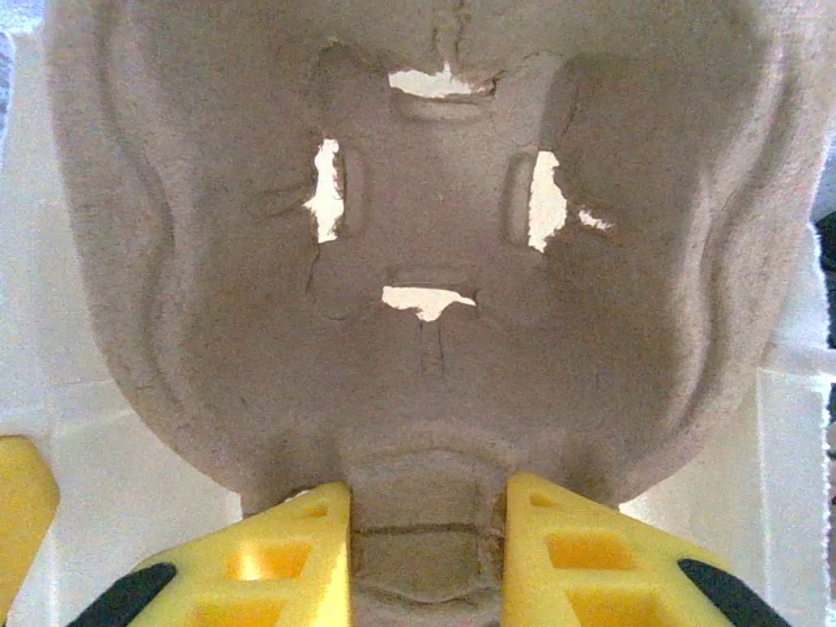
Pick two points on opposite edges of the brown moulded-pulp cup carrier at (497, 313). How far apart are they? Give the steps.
Actual span ≈ 10.2 cm
Edges: (92, 313), (779, 313)
Span in the image = 779 − 92 = 687 px
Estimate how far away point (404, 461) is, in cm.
8.6
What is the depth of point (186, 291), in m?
0.078
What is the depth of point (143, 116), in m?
0.069
